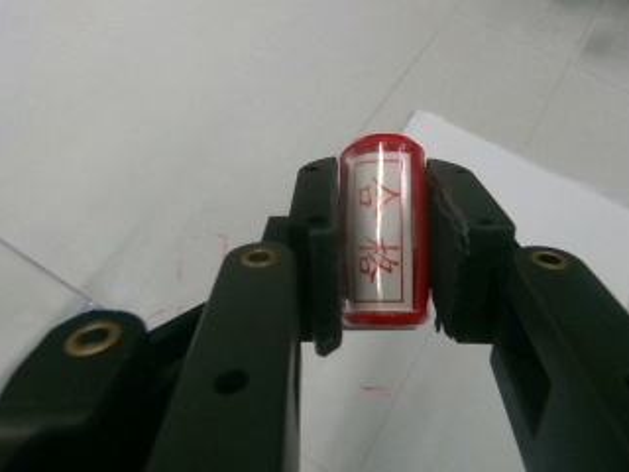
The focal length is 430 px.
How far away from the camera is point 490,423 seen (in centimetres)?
18.9

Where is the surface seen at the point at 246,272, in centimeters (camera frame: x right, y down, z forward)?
(-1.2, 0.6, 7.6)

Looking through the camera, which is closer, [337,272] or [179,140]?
[337,272]

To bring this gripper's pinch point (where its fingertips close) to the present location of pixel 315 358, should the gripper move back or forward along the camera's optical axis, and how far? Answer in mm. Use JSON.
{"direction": "forward", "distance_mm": 95}

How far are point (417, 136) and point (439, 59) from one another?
7.2 centimetres

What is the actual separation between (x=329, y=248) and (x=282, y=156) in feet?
0.573

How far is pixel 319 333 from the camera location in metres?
0.090

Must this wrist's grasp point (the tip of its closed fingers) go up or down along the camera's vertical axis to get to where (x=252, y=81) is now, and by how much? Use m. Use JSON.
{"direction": "up", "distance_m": 0.093}

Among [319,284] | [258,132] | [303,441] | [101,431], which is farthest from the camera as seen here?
[258,132]

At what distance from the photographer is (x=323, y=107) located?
10.49 inches

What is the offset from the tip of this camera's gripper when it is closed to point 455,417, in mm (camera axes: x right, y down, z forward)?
(50, 88, 83)

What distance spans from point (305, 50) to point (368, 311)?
0.237m

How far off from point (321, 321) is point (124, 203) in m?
0.184

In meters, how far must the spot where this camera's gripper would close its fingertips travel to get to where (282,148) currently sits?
0.157

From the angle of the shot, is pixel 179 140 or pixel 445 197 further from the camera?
pixel 179 140

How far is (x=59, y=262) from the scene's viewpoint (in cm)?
22.3

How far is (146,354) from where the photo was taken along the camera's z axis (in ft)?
0.217

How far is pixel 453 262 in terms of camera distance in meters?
0.086

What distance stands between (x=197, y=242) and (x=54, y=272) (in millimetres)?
69

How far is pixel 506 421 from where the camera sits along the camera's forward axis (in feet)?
0.619

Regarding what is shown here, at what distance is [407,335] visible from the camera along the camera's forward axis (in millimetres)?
206

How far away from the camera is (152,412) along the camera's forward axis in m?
0.067

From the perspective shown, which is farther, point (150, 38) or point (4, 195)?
point (150, 38)

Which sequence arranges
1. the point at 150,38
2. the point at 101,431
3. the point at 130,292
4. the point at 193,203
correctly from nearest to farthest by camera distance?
1. the point at 101,431
2. the point at 130,292
3. the point at 193,203
4. the point at 150,38

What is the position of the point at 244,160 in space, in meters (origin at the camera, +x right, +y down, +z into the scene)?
(-0.039, -0.043, 0.249)

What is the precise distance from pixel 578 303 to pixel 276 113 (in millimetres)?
227

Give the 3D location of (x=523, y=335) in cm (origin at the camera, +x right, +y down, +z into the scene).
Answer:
(3.8, 1.8, 7.3)
